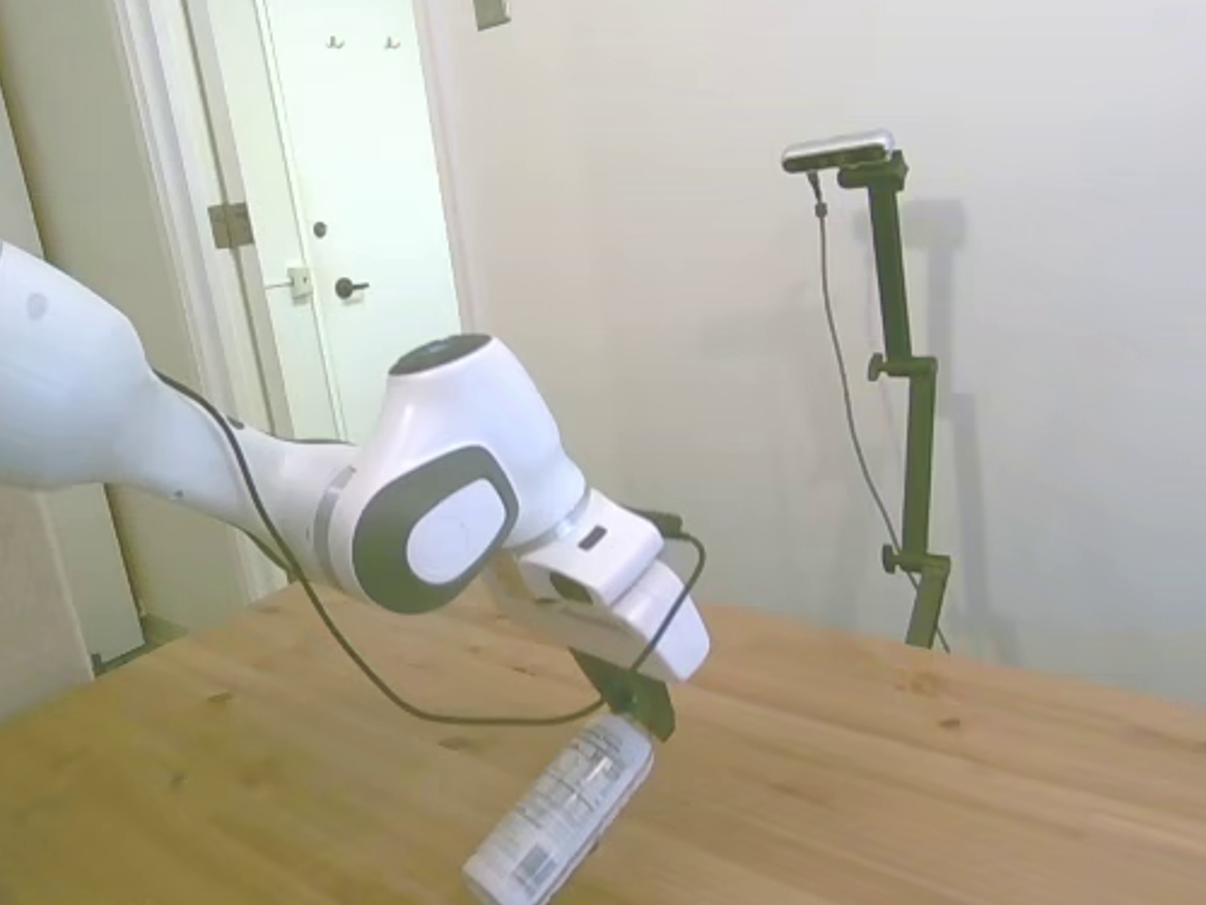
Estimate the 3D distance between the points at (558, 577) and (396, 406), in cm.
14.9
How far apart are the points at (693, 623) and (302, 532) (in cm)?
25.5
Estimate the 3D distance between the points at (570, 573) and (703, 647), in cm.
10.3
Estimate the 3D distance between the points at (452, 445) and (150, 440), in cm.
17.3
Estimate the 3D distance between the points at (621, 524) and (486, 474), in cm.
10.7
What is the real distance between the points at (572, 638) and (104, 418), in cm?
37.0
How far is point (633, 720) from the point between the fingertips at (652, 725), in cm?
1.5
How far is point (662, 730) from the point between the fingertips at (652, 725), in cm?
2.3
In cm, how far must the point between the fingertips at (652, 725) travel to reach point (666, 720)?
2.4
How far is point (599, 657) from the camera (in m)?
0.714
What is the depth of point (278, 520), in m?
0.616
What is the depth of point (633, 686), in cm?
68.8
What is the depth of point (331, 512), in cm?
56.1
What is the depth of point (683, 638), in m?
0.608
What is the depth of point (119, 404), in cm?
45.3
